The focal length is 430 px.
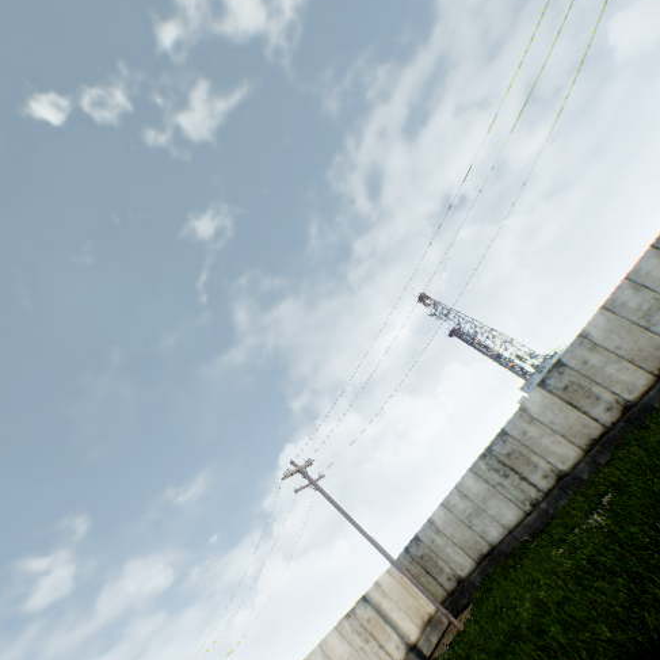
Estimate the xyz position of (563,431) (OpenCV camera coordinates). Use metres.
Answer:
(9.28, 4.17, 17.98)

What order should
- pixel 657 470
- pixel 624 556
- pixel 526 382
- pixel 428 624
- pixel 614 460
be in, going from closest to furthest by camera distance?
1. pixel 624 556
2. pixel 657 470
3. pixel 614 460
4. pixel 428 624
5. pixel 526 382

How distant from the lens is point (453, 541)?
20.7 metres

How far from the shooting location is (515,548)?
1851 centimetres

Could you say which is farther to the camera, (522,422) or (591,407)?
(522,422)

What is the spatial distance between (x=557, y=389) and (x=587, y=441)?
2234 mm

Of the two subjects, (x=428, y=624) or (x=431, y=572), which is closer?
(x=428, y=624)

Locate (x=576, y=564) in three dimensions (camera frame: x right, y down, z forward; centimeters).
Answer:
(581, 559, 1033)

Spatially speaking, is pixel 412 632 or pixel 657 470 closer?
pixel 657 470

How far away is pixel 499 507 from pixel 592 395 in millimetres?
6306

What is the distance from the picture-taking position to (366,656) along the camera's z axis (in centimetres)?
1722

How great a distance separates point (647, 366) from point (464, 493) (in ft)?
29.3

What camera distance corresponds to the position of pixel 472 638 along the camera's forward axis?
516 inches

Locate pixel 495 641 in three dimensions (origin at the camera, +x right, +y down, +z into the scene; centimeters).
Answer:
(471, 894, 1207)

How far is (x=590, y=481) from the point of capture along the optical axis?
628 inches

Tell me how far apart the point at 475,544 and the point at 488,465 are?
3.99 meters

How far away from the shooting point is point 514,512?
19.1 metres

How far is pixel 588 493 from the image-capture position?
15145mm

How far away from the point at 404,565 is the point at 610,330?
14852 millimetres

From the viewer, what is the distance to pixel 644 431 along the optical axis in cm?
1431

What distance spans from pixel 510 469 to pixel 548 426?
2536 mm

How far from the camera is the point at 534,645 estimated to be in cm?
840

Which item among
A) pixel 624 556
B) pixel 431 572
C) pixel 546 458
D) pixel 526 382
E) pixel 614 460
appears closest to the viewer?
pixel 624 556
